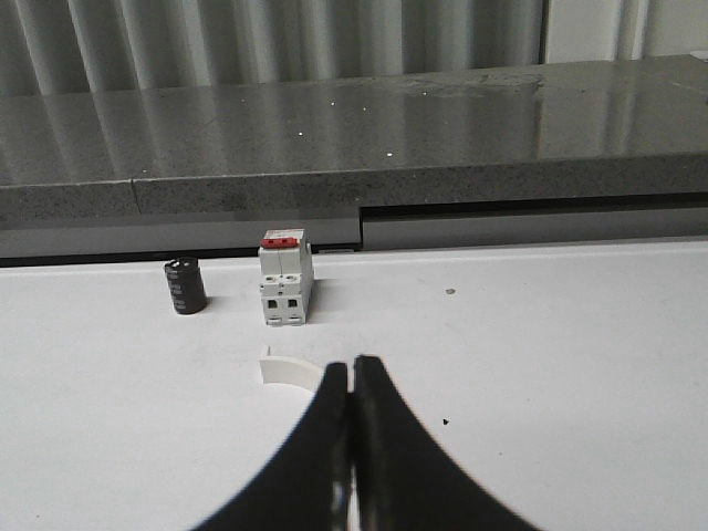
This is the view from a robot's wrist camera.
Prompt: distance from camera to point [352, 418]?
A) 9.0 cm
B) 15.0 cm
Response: A)

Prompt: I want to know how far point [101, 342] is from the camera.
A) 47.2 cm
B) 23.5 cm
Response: A)

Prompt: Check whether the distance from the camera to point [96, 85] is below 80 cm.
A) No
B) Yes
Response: A)

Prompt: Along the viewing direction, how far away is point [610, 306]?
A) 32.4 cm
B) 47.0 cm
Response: B)

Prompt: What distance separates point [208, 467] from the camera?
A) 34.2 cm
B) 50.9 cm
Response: A)

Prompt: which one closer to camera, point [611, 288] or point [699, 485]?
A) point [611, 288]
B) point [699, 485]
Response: B)

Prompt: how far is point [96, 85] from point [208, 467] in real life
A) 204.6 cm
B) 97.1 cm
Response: B)

